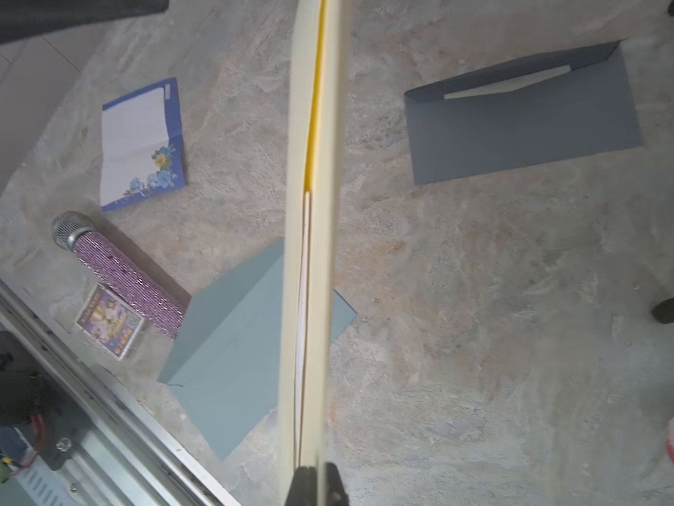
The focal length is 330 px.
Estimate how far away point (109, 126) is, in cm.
49.2
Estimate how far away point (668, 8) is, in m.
0.345
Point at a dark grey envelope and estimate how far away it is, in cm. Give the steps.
Position in the image: (569, 117)
Endpoints: (510, 61), (529, 165)
Size in pixels = √((529 - 510)² + (165 - 61)²) = 106 px
Real size ≈ 11.3 cm
Depth = focal length × real size / size in pixels = 330 × 11.3 / 106 = 35.2 cm
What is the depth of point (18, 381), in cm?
40.9
